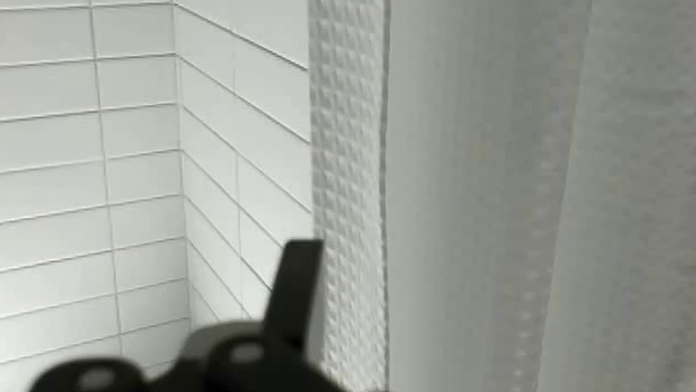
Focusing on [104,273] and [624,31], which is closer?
[624,31]

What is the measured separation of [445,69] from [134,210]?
41.35 inches

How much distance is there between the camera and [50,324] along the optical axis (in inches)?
50.58

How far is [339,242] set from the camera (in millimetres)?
362

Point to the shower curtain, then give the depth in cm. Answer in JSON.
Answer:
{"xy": [489, 63], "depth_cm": 29.2}

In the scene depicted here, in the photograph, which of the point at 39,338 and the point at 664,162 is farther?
the point at 39,338

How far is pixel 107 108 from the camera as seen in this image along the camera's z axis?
1.22m

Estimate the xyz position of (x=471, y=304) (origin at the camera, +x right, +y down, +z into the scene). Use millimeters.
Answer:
(50, 44, 329)

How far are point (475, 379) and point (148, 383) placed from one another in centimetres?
24.8

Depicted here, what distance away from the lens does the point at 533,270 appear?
12.41 inches

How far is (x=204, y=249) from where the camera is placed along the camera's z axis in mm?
1250

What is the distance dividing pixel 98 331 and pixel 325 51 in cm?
109.1

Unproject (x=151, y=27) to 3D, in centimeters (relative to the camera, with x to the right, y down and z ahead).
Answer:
(-28.4, -24.5, 120.5)

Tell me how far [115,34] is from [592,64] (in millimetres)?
955

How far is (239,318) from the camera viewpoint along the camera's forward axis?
3.802ft

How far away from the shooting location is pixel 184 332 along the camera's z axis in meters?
1.39

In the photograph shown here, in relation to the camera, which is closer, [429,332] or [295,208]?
[429,332]

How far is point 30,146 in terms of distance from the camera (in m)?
1.19
